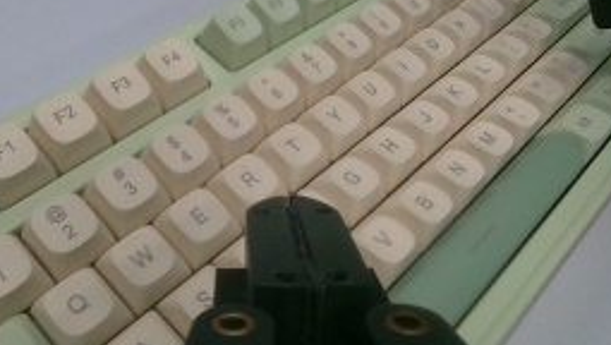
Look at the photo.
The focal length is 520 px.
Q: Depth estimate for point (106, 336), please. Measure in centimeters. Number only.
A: 11.4
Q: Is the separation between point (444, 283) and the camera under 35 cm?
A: Yes
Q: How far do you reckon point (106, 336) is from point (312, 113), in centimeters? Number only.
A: 9.1
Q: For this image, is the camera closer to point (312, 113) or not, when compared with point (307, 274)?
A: No
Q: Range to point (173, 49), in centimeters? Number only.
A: 16.3
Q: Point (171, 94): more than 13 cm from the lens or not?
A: Yes
